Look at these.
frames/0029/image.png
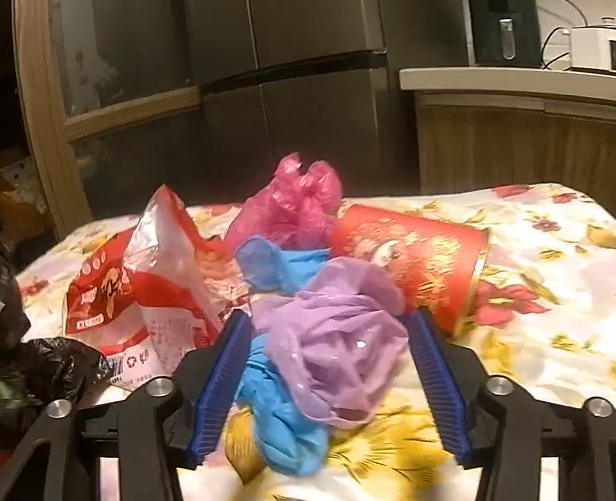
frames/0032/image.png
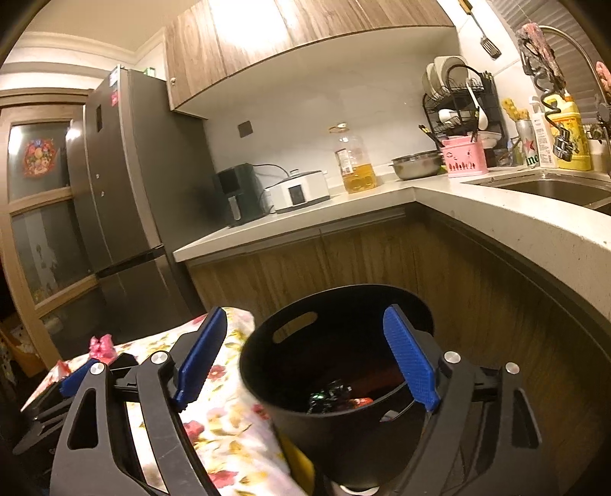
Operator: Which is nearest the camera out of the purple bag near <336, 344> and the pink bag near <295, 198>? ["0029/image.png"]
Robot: The purple bag
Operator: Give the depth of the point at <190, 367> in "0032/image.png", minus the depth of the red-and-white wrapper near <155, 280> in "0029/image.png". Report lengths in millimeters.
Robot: -92 millimetres
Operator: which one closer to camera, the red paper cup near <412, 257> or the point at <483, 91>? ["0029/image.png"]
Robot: The red paper cup near <412, 257>
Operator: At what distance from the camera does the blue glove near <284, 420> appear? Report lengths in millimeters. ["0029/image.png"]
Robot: 142 millimetres
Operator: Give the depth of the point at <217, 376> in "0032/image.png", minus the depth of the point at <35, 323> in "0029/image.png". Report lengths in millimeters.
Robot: 76 millimetres
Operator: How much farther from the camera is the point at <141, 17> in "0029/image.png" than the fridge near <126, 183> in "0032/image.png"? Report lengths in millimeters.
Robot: 243 millimetres
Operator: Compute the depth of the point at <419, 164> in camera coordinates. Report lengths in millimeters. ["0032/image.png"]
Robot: 947 millimetres
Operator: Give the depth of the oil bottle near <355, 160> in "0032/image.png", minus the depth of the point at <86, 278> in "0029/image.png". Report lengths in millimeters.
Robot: 800 millimetres
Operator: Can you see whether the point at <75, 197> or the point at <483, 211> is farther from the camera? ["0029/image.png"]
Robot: The point at <75, 197>
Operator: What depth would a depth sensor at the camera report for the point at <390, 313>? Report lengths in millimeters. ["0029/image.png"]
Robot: 181 millimetres
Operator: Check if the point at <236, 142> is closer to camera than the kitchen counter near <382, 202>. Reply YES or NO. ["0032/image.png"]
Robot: NO
